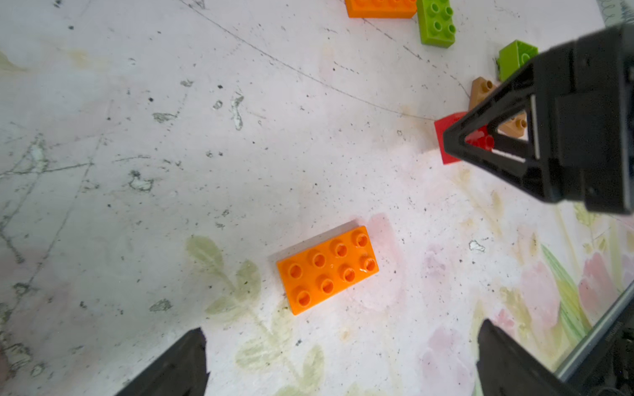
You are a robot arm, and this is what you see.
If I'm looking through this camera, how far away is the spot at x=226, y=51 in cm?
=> It's about 18.8 cm away.
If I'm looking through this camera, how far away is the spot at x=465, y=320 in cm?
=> It's about 22.6 cm away.
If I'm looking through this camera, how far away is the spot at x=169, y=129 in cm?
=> It's about 17.4 cm away.
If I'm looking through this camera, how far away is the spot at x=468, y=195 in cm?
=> It's about 23.9 cm away.
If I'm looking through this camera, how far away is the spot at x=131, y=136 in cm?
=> It's about 16.8 cm away.
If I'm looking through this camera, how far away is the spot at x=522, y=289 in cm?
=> It's about 24.8 cm away.
